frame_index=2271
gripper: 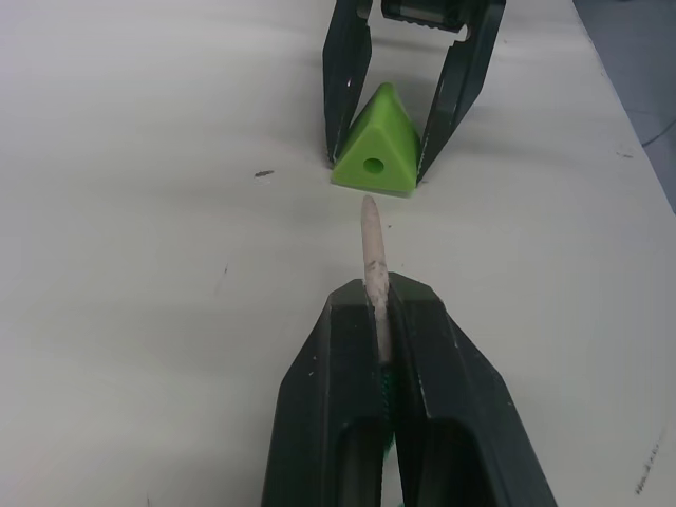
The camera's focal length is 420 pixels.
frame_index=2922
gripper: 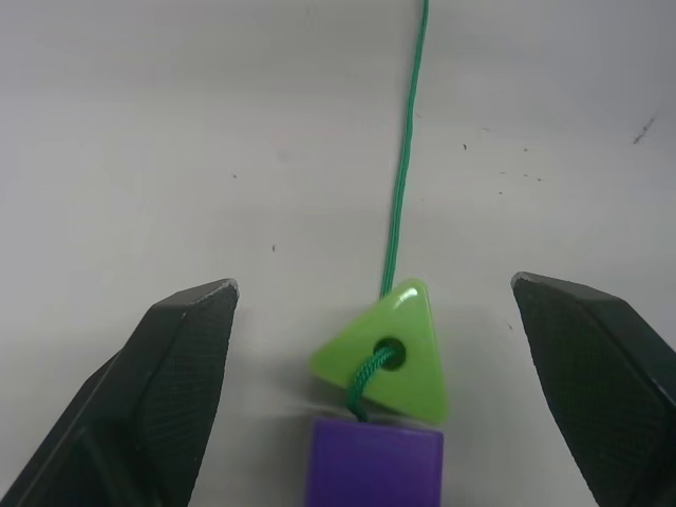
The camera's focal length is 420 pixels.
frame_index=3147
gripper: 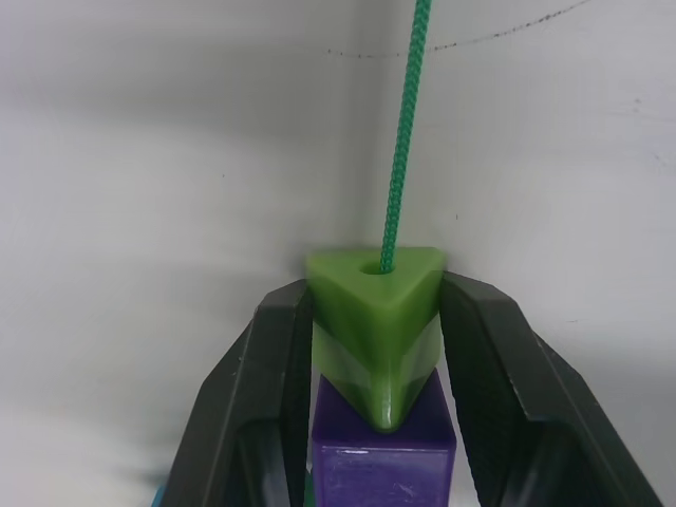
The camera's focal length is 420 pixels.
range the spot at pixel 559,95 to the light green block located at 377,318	0.058 meters
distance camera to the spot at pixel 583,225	0.093 meters
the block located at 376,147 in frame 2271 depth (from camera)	0.162 meters
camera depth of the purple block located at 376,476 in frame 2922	0.085 meters
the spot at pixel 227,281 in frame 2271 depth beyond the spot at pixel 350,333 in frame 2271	0.076 meters
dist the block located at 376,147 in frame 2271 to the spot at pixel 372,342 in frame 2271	0.111 meters
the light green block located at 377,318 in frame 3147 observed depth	0.079 meters
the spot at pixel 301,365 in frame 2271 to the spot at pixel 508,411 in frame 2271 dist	0.032 meters
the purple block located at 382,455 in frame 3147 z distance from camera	0.086 meters
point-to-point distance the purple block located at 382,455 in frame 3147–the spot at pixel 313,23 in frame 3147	0.089 meters
